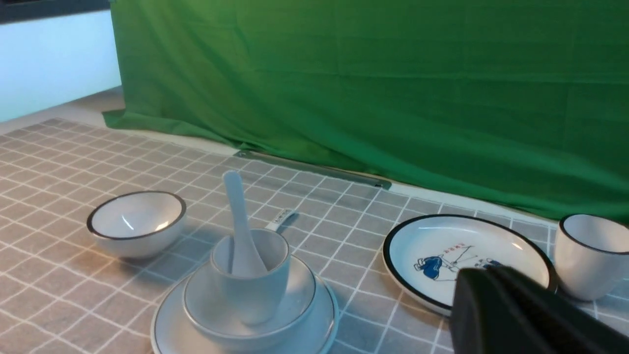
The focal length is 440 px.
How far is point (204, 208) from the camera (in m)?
0.65
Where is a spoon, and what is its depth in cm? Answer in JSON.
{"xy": [247, 266], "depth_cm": 42.5}
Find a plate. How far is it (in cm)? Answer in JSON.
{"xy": [438, 244], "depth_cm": 56.7}
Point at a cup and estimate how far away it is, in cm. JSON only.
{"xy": [592, 237], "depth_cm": 48.7}
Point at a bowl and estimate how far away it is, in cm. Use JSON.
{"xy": [136, 221], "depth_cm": 57.2}
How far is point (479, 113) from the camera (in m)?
0.64
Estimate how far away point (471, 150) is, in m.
0.67
